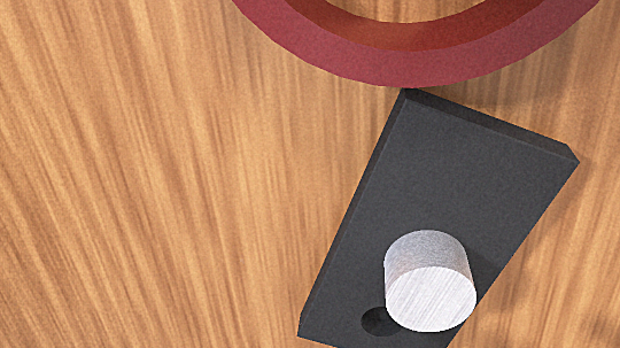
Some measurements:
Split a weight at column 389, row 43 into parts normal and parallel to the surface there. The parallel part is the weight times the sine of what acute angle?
Approx. 90°.
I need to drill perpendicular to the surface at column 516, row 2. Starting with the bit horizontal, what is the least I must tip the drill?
Approx. 0°.
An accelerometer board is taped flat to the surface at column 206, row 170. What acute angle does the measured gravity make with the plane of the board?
Approx. 90°.
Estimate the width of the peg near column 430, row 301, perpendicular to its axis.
Approx. 25 mm.
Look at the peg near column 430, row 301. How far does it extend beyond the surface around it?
Approx. 16 mm.
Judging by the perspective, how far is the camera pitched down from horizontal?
Approx. 59°.
